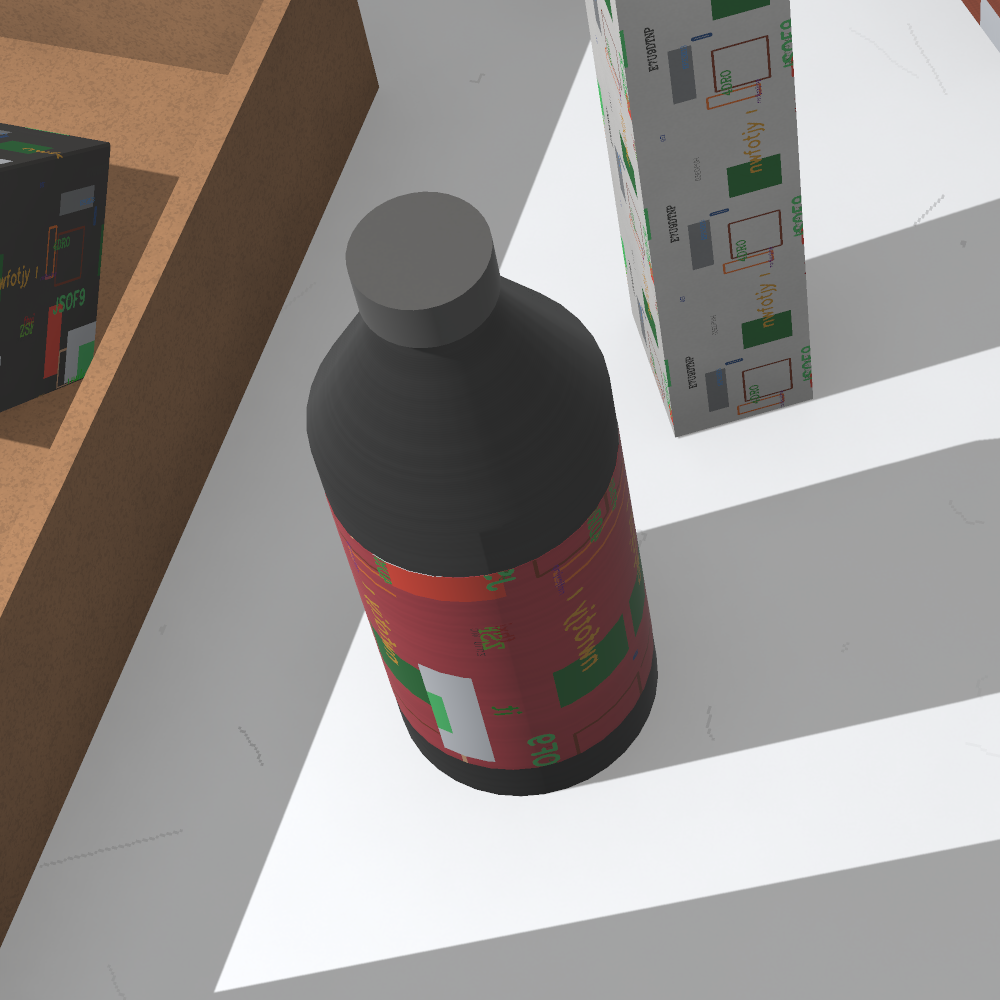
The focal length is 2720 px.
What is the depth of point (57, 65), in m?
0.831
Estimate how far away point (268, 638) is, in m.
0.716
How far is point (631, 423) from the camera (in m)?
0.737
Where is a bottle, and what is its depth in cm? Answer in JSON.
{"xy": [483, 506], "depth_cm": 57.3}
